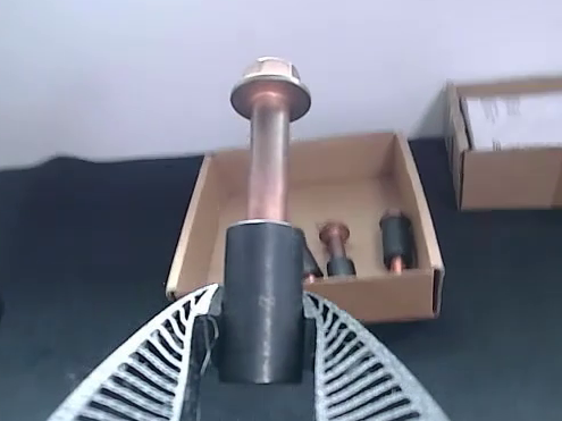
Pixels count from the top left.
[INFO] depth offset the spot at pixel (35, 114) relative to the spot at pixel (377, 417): 39.3 centimetres.
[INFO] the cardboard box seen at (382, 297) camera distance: 28.7 centimetres.
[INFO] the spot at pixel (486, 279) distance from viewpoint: 31.6 centimetres.
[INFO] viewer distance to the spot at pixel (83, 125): 48.4 centimetres.
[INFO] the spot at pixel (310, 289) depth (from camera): 28.4 centimetres.
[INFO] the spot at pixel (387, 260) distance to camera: 32.0 centimetres.
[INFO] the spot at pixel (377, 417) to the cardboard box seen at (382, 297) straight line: 20.2 centimetres.
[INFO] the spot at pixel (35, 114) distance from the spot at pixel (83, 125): 4.5 centimetres.
